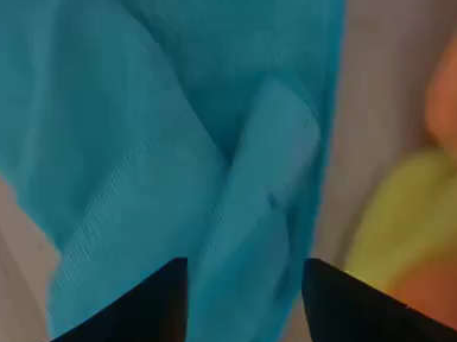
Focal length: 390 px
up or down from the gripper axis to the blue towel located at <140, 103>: up
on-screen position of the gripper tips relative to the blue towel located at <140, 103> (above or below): below
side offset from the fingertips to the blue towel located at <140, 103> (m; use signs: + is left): +0.04
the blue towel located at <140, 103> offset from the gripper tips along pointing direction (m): 0.07
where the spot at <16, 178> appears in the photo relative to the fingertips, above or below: above
